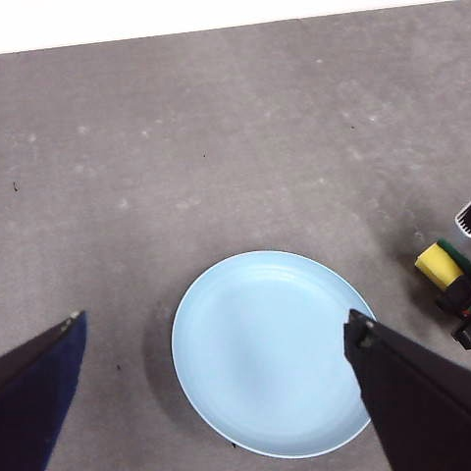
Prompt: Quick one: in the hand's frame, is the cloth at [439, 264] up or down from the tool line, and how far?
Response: Down 11.9 cm.

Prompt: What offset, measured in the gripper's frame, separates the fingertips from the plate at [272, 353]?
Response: Right 5.4 cm, down 18.8 cm, forward 25.2 cm.

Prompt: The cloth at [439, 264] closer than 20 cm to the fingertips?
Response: No.

